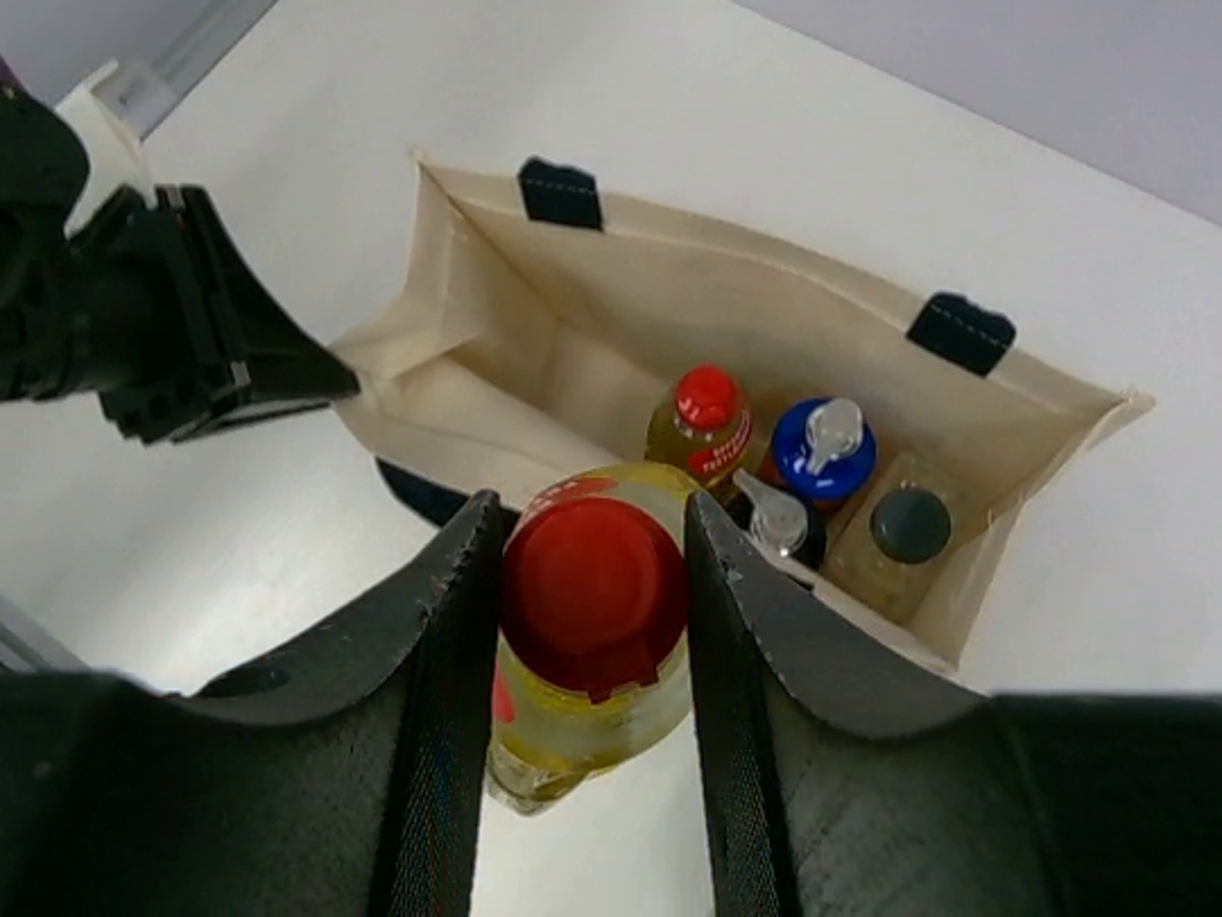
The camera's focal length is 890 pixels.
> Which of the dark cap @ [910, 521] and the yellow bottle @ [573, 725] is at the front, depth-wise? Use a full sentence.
In the comparison between the dark cap @ [910, 521] and the yellow bottle @ [573, 725], the closer to the camera is the yellow bottle.
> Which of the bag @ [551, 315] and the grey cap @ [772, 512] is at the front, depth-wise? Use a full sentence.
In the comparison between the bag @ [551, 315] and the grey cap @ [772, 512], the closer to the camera is the grey cap.
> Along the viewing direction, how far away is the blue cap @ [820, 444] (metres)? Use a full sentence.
The camera sees the blue cap @ [820, 444] at a depth of 0.439 m.
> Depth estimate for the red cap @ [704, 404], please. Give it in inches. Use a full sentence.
In this image, the depth of the red cap @ [704, 404] is roughly 16.5 in.
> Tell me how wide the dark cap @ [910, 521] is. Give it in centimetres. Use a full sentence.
From the image, the width of the dark cap @ [910, 521] is estimated at 3.6 cm.
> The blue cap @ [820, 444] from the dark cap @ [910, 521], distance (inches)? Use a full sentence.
A straight line from the blue cap @ [820, 444] to the dark cap @ [910, 521] would be 2.2 in long.
